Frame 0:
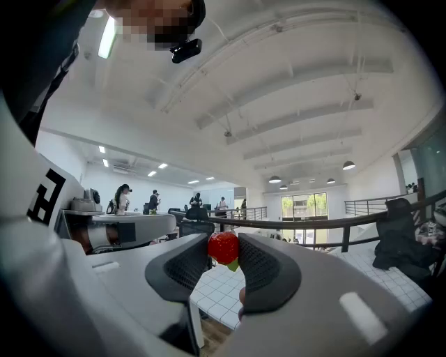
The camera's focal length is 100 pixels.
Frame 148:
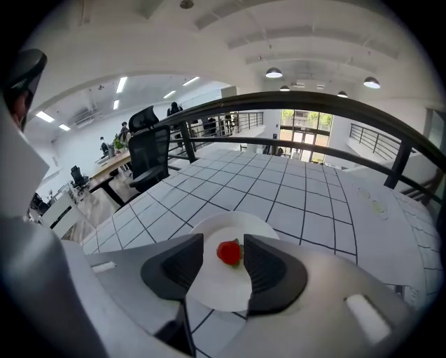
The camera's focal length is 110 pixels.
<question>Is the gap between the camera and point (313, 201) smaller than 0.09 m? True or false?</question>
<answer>false</answer>
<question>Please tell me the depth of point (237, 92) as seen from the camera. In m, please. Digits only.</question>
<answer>3.99</answer>
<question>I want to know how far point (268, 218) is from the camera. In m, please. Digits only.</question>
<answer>0.19</answer>
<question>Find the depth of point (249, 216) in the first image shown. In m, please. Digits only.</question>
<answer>5.61</answer>
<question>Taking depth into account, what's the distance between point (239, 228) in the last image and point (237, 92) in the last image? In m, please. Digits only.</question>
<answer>5.55</answer>
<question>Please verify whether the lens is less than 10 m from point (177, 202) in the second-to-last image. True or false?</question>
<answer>true</answer>
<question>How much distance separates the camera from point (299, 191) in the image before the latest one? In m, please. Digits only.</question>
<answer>5.36</answer>
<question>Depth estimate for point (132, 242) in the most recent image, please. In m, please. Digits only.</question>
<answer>0.16</answer>
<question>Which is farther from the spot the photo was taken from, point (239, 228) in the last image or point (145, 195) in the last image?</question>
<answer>point (145, 195) in the last image</answer>
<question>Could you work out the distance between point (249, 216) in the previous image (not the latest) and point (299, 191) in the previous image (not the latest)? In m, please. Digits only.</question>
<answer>3.31</answer>
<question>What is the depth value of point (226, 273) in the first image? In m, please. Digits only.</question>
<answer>0.54</answer>
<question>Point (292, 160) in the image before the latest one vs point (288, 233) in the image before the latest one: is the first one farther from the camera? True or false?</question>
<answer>false</answer>
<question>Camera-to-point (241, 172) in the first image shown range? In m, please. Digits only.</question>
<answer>5.00</answer>
